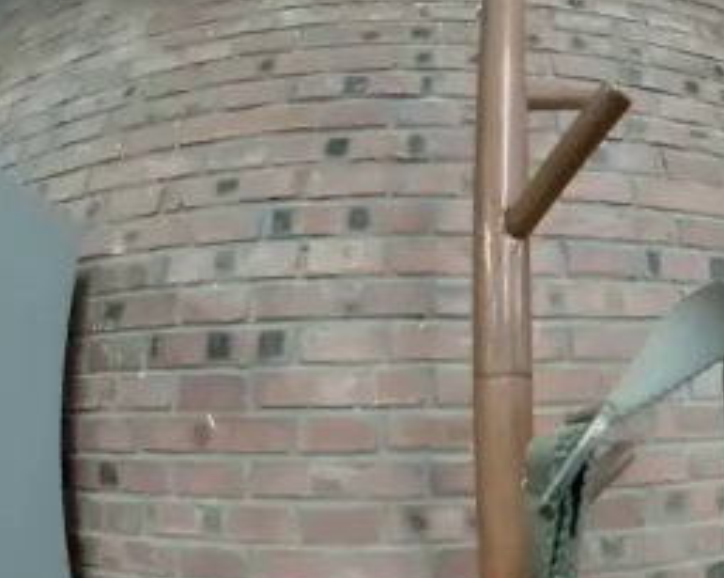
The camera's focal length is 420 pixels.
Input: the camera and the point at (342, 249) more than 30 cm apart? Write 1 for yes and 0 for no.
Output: 1
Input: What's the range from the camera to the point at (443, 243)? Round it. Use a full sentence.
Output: Measured from the camera, the point at (443, 243) is 60 cm away.
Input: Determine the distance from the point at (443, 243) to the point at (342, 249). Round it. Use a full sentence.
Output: distance from the point at (443, 243) to the point at (342, 249) is roughly 14 cm
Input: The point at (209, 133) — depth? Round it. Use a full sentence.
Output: Looking through the camera, the point at (209, 133) is about 76 cm away.
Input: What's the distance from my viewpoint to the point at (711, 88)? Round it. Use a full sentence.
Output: The point at (711, 88) is at a depth of 59 cm.
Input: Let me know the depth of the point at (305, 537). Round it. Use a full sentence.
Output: From the viewpoint of this photo, the point at (305, 537) is 53 cm away.
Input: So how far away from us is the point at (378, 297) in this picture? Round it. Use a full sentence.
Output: The camera is separated from the point at (378, 297) by 59 cm.
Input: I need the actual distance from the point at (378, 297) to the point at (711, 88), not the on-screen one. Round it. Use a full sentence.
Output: Going straight from the point at (378, 297) to the point at (711, 88) covers 70 cm.
